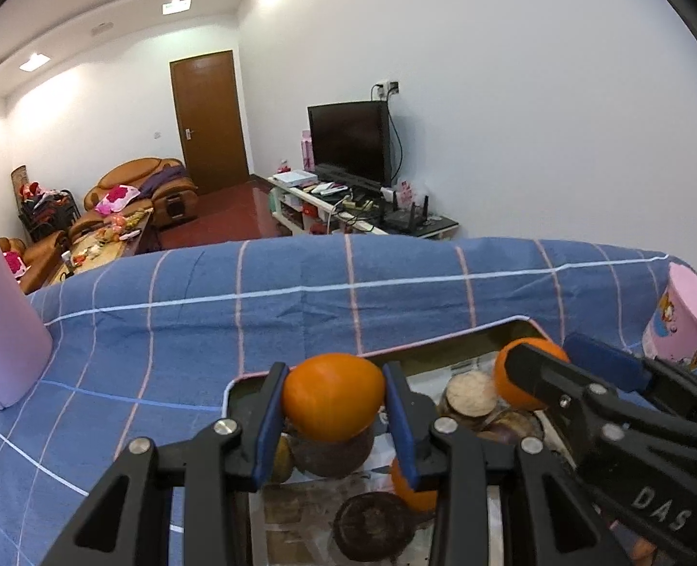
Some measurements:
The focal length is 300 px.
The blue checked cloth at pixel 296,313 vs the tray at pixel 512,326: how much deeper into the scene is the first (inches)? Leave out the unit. 1.3
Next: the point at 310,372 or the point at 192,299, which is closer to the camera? point at 310,372
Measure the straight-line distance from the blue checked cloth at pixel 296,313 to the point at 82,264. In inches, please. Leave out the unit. 70.7
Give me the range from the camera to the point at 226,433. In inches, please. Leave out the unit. 2.8
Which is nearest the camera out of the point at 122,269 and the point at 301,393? point at 301,393
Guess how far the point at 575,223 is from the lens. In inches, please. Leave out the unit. 31.2
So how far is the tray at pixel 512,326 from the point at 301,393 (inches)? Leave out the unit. 6.2
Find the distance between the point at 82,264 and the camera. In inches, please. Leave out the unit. 47.0
